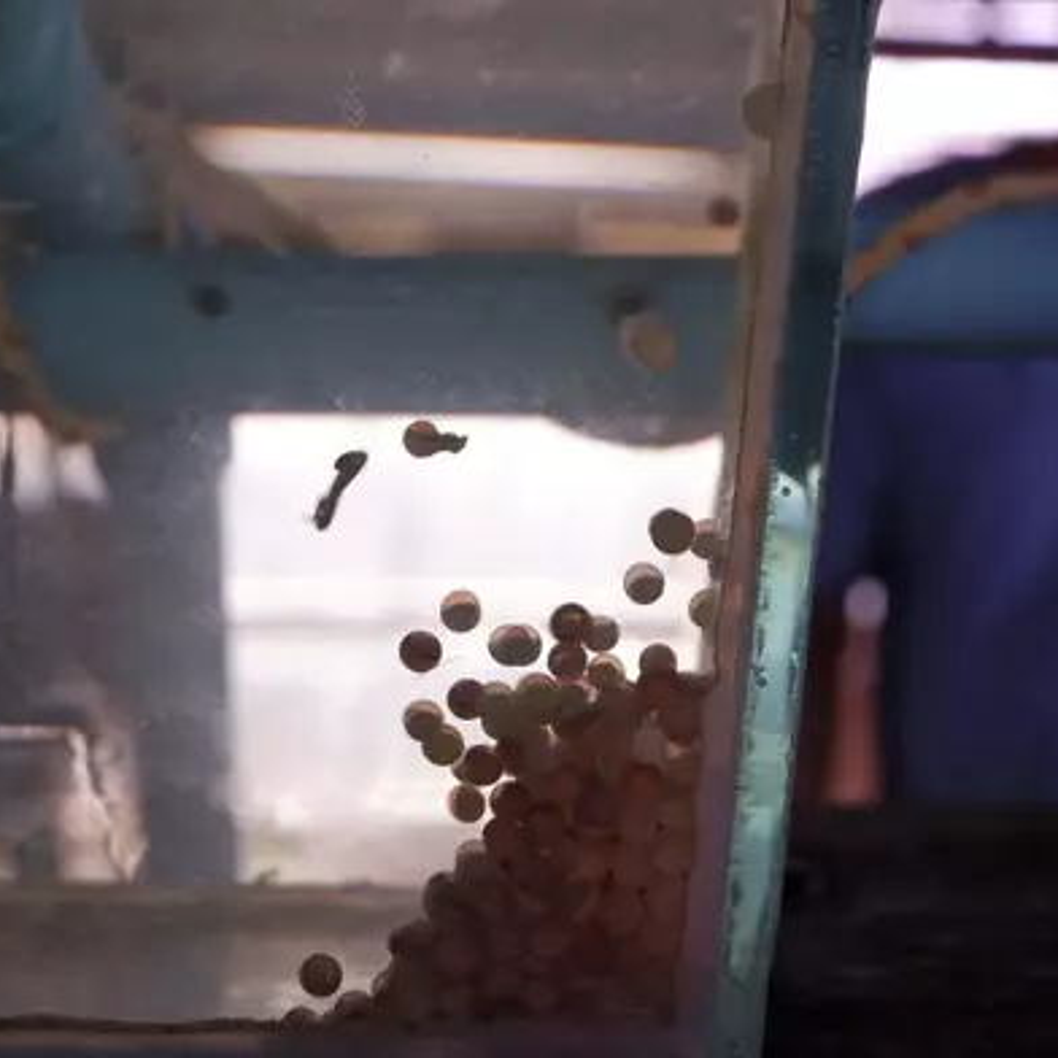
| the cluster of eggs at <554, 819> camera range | 202 mm. |
